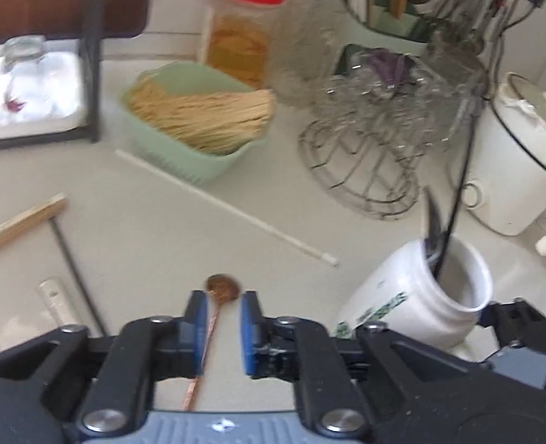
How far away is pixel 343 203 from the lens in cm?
45.9

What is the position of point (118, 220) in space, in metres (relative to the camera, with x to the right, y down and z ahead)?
(-0.139, -0.001, 0.347)

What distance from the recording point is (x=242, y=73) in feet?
1.591

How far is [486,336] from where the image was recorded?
1.263ft

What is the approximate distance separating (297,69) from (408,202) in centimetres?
22.6

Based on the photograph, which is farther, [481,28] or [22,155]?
[481,28]

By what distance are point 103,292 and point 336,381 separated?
0.271m

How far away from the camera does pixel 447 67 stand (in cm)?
50.9

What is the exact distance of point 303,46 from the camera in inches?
19.17

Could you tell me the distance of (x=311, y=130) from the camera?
0.522 metres

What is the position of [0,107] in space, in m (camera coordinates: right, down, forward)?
(-0.288, -0.123, 0.349)

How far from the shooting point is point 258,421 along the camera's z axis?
0.204 feet

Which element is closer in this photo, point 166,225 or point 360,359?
point 360,359

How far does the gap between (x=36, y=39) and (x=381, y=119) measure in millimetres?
417

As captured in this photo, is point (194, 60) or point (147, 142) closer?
point (147, 142)

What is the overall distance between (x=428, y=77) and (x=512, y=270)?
0.287 meters

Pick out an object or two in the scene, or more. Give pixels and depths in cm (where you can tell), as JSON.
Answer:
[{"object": "black chopstick", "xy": [460, 192]}, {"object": "dark-handled metal spoon", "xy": [433, 224], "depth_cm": 27.5}, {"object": "pale worktop", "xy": [145, 235], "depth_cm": 34.8}, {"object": "slim copper-coloured spoon", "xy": [215, 321]}, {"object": "white ceramic jar", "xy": [425, 294], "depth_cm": 25.7}]

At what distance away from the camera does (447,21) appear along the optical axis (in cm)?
60.9
